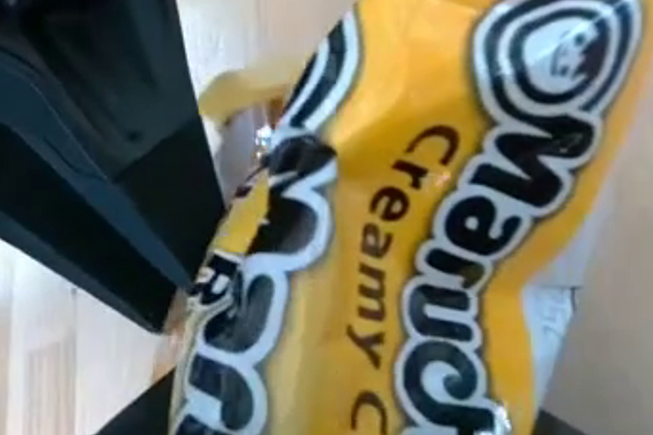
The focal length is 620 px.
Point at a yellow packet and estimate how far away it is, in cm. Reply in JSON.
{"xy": [400, 313], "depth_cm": 6.8}
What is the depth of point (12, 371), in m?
0.227
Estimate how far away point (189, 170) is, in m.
0.123
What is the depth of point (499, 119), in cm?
6.8
